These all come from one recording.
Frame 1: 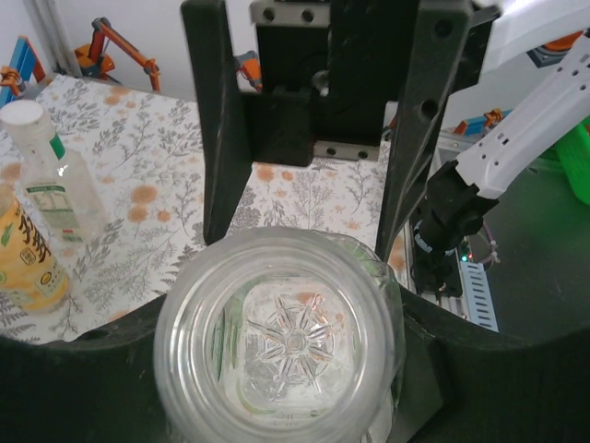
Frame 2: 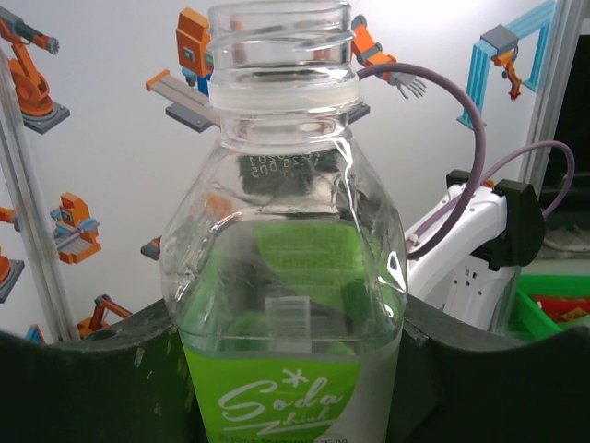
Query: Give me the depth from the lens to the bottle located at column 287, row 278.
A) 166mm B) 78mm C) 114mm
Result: B)
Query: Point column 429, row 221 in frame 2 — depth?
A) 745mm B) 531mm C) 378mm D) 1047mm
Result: C)
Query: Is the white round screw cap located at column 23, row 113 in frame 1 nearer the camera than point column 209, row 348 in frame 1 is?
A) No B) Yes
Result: A)
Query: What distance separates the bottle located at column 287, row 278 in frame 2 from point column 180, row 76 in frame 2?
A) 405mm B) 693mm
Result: B)
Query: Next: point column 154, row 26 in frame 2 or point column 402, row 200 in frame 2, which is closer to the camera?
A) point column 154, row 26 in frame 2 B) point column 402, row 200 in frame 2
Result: A)
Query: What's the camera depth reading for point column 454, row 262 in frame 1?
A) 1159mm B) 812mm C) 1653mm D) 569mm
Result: D)
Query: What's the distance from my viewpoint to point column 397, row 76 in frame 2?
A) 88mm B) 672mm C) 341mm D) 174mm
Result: B)
